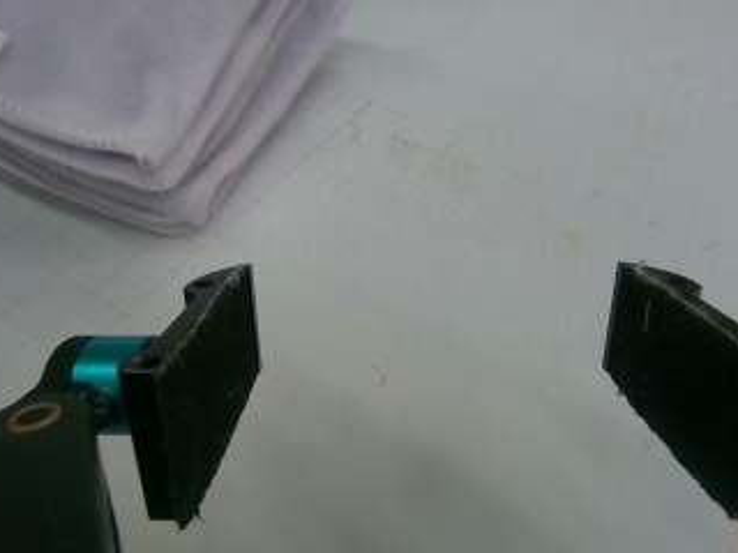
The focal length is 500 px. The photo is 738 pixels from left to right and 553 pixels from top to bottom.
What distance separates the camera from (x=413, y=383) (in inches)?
6.28

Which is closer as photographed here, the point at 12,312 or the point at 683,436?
the point at 683,436

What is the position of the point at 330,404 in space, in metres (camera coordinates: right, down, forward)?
(-0.012, 0.040, 0.156)

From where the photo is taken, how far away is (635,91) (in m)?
0.270

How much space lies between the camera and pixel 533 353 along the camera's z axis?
0.165m

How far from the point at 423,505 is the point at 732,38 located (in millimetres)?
345

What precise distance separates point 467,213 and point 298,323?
8.6 centimetres

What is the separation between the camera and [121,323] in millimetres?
180

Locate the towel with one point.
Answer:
(123, 104)

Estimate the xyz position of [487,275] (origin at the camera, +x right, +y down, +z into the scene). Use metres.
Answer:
(0.045, 0.000, 0.188)

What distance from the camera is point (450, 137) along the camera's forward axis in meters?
0.247

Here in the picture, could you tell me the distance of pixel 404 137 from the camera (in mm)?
248

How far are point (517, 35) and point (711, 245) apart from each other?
19.2 centimetres

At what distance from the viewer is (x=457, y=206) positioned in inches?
8.39

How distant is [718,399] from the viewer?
71 millimetres

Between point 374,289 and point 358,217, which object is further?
point 358,217

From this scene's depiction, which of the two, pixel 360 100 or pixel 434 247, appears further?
pixel 360 100

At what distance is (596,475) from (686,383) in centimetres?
7.3
